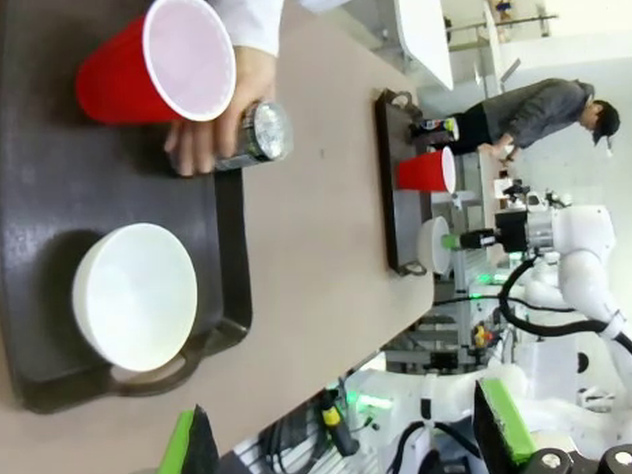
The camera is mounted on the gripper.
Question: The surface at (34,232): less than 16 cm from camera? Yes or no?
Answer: No

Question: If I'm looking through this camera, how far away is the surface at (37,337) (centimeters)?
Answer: Approx. 34.0 cm

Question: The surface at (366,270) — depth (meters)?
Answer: Approx. 0.968 m

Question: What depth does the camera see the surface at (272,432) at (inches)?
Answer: Approx. 34.3 in

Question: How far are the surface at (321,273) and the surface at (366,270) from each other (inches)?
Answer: Approx. 7.7 in

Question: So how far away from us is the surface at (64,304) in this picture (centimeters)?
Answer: Approx. 36.6 cm

